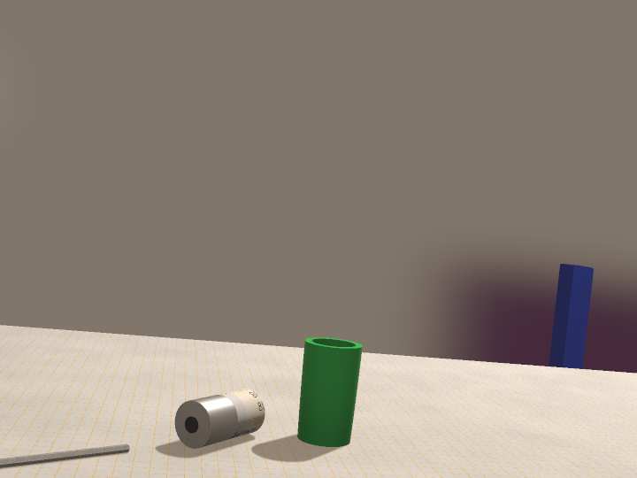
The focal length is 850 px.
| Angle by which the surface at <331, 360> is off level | 89 degrees |
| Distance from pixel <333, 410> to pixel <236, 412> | 5.7 centimetres |
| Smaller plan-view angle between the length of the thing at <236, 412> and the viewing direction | 32 degrees |
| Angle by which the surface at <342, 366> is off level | 89 degrees |
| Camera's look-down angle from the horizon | 2 degrees |
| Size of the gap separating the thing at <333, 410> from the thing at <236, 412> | 2.1 centimetres |
